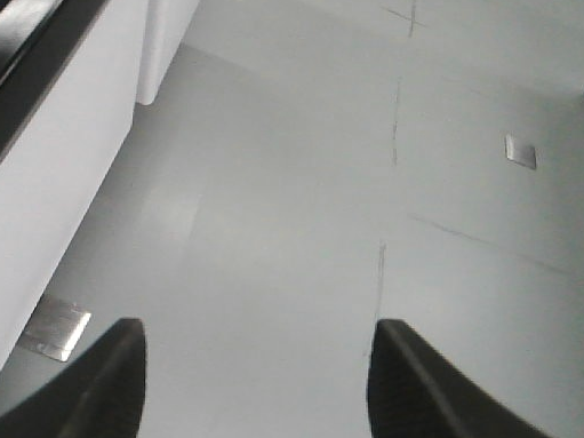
1. please estimate depth for the spot at pixel (432, 54)
Round it.
2.1 m
2. How far is the spot at pixel (525, 148) located from the spot at pixel (276, 366)? Round it.
1.3 m
3. What's the range from the camera to the spot at pixel (455, 245)? Round it.
1.6 m
4. In terms of distance from the camera, by what margin does the spot at pixel (525, 148) exceed the spot at pixel (276, 366)? Round it.
0.7 m
